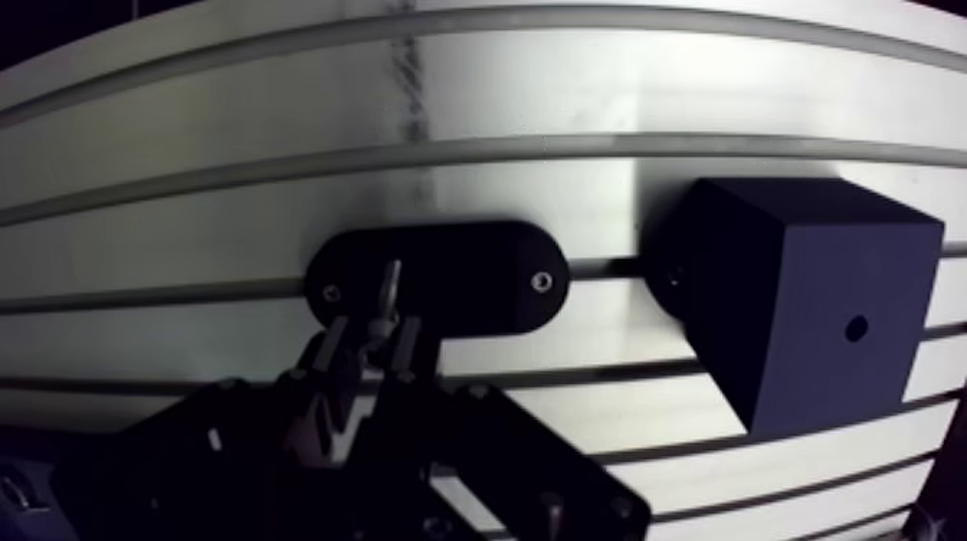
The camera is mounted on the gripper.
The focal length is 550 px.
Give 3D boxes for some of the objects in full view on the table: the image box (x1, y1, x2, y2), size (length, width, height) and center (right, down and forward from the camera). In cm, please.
dark blue box: [642, 178, 944, 436]; [9.4, 7.9, 7.1]; [11.4, 0.6, 18.7] cm

